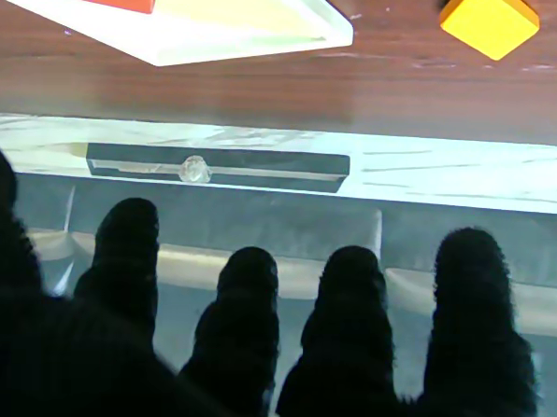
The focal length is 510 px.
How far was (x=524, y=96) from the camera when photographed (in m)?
0.411

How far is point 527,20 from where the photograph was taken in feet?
0.859

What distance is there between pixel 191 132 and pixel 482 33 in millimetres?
413

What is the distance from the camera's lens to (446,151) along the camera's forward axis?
0.606 m

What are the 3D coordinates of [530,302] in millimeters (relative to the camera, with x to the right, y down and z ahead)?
(268, 99, 619)

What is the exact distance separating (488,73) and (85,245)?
564mm

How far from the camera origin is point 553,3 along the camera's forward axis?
26.0 cm

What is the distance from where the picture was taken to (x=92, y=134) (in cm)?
65.9

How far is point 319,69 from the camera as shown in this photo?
380 millimetres

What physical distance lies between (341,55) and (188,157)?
0.359 m

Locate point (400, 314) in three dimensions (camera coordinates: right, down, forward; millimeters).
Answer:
(137, 121, 641)

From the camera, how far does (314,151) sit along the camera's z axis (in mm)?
633

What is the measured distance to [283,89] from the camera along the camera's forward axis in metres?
0.438

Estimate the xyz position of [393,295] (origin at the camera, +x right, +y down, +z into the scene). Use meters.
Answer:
(0.131, 0.099, 0.644)

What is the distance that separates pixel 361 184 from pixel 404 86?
242 millimetres

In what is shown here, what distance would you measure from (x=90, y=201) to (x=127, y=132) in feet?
0.455

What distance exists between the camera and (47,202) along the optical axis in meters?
0.734
